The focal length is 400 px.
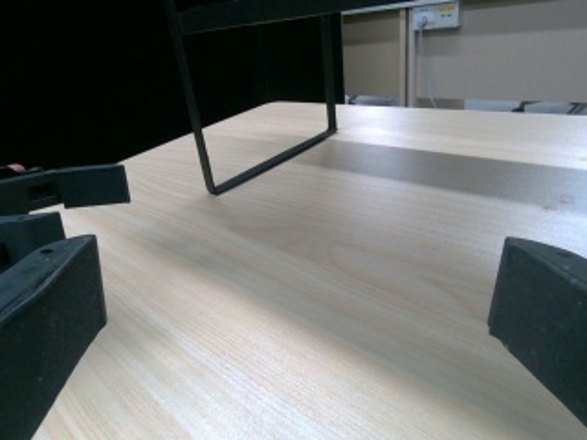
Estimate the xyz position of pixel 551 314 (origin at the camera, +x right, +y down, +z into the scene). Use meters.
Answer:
(0.050, 0.018, 0.082)

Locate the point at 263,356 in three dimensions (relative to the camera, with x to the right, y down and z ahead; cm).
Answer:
(-2.1, 9.2, 26.9)

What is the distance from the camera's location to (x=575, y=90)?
4.616 ft

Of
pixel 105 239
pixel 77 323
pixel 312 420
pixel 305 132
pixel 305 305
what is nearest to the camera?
pixel 77 323

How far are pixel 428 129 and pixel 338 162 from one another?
7.00 inches

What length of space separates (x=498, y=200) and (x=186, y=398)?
34.7cm

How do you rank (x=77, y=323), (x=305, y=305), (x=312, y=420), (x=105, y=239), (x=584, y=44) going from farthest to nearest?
1. (x=584, y=44)
2. (x=105, y=239)
3. (x=305, y=305)
4. (x=312, y=420)
5. (x=77, y=323)

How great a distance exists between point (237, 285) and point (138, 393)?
119 mm

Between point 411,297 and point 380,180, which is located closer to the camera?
point 411,297

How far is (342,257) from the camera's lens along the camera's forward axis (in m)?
0.360

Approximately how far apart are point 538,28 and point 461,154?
118.4 centimetres

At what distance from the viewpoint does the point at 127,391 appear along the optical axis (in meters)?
0.251

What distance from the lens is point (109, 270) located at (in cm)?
37.9

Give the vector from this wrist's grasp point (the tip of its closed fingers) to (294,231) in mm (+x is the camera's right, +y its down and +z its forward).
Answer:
(1, 6, 296)

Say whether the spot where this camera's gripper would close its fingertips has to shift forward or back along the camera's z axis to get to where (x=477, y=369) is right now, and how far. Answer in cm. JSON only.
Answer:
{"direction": "forward", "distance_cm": 13.5}

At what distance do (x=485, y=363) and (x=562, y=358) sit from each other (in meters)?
0.191

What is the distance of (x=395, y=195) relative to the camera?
45.5 centimetres

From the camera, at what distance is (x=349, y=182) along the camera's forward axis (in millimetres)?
498

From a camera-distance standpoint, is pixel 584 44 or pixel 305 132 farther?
pixel 584 44

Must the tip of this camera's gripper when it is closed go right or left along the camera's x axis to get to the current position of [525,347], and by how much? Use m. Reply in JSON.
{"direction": "right", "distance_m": 0.051}

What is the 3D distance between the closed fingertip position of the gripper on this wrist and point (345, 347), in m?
0.180

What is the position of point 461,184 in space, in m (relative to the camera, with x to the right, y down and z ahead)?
(0.185, -0.040, 0.460)

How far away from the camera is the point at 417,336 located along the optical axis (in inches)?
10.77

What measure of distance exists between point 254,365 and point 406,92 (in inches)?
65.72

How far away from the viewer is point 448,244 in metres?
0.361

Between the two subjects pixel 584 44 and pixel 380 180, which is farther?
pixel 584 44

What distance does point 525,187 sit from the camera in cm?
43.3
